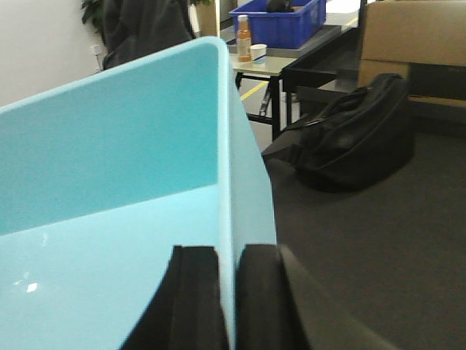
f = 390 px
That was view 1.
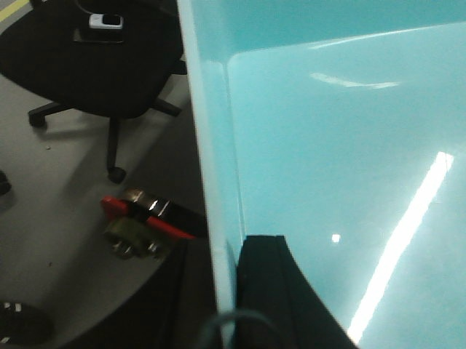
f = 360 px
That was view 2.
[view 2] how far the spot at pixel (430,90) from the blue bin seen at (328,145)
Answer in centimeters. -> Estimated: 7.1 cm.
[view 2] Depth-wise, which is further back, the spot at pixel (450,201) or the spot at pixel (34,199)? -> My answer is the spot at pixel (34,199).
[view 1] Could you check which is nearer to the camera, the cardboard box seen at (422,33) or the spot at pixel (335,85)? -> Should be the cardboard box seen at (422,33).
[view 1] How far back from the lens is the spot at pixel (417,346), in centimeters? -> Roughly 52.1 cm from the viewpoint.
